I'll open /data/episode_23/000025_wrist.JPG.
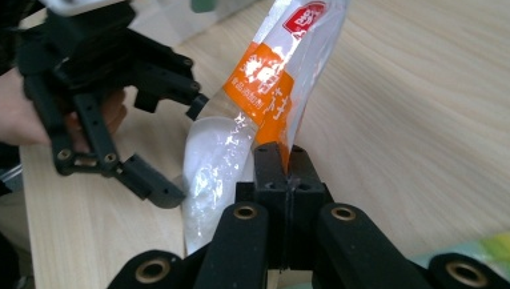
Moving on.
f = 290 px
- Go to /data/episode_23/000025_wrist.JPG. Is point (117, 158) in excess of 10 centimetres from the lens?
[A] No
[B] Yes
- B
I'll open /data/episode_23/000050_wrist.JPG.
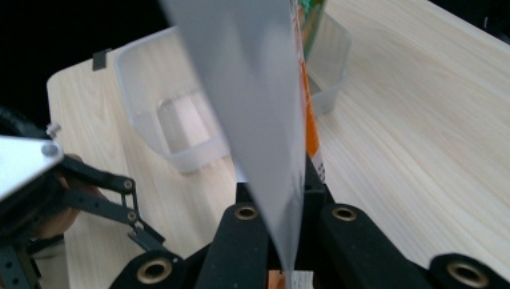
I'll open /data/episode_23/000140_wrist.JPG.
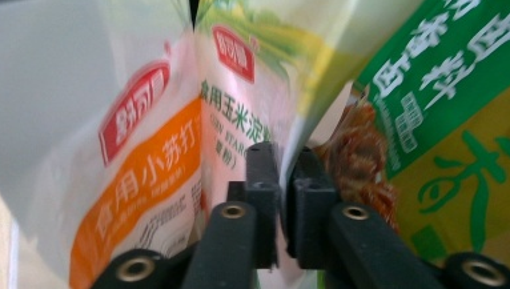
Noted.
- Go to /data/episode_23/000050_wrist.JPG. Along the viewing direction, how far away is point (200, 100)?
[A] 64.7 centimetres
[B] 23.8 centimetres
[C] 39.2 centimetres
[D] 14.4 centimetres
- C
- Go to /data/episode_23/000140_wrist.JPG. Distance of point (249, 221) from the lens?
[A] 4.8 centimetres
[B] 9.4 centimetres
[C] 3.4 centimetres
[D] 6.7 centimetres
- D
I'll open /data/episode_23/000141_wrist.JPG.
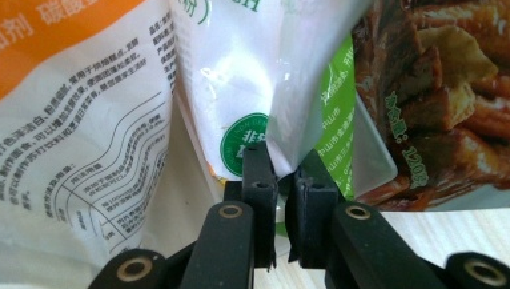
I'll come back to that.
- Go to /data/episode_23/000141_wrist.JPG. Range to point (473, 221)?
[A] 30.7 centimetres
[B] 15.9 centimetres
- B
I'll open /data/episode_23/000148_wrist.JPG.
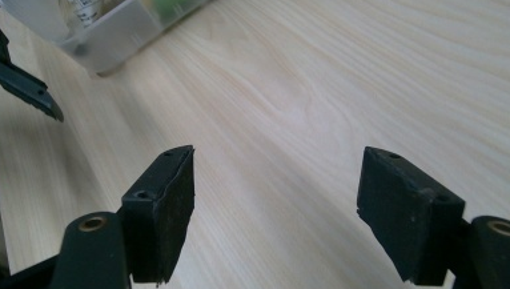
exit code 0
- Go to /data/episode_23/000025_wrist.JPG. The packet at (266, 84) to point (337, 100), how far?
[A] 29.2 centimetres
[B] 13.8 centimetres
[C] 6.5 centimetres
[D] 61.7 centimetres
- B
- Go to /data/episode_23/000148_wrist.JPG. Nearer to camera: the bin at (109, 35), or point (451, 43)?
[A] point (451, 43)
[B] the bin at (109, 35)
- A
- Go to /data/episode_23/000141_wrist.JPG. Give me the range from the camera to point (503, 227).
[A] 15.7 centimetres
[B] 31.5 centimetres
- A
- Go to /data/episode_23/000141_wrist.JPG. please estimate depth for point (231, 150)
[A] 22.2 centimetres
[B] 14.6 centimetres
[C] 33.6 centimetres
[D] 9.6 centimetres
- D
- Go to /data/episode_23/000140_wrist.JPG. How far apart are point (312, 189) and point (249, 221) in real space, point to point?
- 1.9 centimetres.
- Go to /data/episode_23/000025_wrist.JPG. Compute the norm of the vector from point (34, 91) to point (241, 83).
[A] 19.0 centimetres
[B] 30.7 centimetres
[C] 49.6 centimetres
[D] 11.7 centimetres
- D
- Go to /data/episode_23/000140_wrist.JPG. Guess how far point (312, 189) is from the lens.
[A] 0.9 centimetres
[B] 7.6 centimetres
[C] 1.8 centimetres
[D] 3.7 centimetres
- B
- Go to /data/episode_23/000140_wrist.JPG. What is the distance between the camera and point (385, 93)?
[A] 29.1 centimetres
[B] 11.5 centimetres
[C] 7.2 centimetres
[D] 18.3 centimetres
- D
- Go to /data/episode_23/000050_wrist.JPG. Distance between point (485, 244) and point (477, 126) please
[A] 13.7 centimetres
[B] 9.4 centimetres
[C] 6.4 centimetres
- A
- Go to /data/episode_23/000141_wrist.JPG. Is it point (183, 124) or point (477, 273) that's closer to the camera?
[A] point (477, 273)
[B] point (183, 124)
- A
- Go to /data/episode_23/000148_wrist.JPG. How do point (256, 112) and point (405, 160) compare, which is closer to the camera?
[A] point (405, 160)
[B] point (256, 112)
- A
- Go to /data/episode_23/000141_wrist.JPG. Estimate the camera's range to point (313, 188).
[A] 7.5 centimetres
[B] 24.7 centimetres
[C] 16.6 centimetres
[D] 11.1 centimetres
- A
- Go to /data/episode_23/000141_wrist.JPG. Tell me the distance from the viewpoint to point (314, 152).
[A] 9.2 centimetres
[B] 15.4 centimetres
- A
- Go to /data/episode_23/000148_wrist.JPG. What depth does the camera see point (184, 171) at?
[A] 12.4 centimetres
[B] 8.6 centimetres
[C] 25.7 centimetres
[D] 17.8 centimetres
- B
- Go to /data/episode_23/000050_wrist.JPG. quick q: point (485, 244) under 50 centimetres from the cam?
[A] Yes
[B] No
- A
